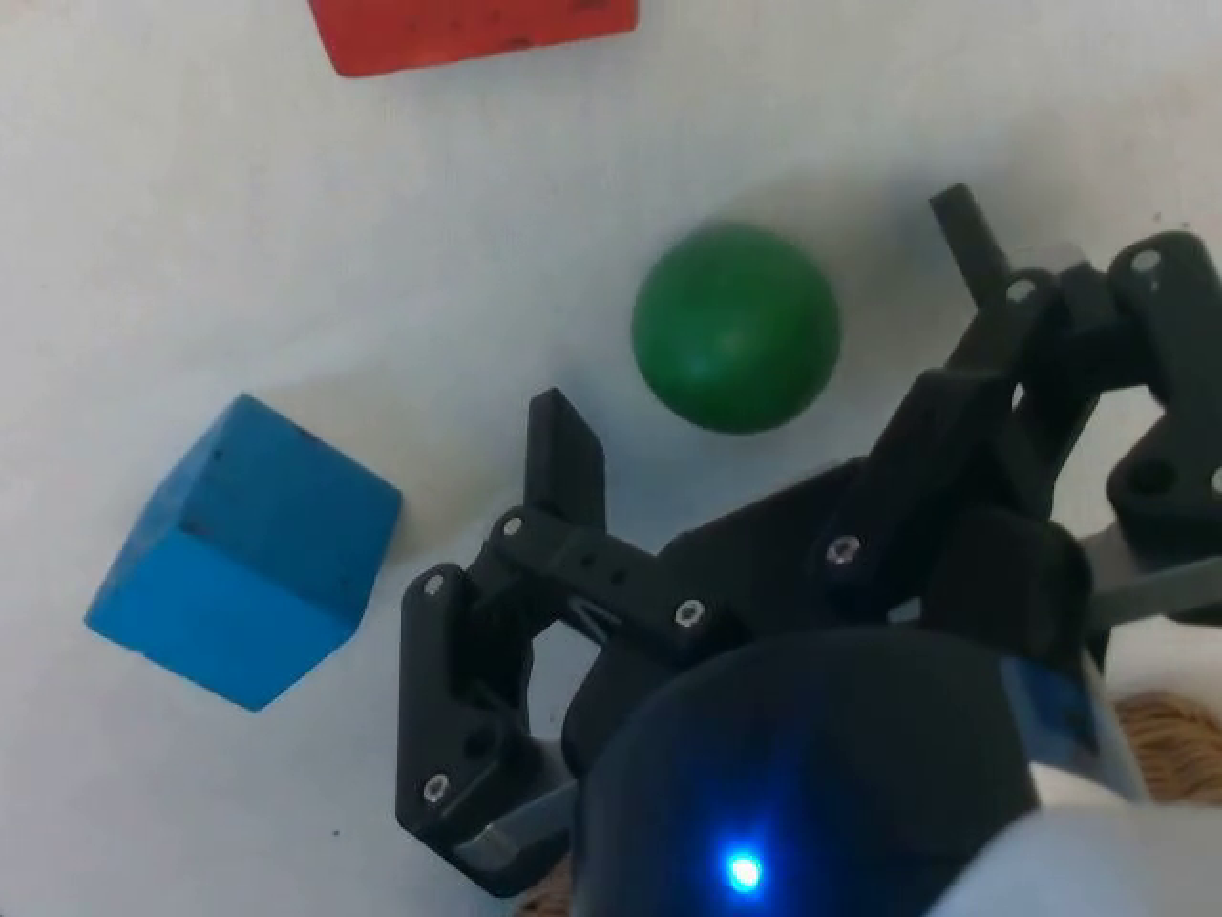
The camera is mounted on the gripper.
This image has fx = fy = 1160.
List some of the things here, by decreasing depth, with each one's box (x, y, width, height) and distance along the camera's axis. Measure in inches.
1. brown wicker basket: [517, 693, 705, 224]; 13.1 in
2. blue cube: [86, 395, 315, 316]; 10.7 in
3. green ball: [632, 224, 208, 210]; 8.8 in

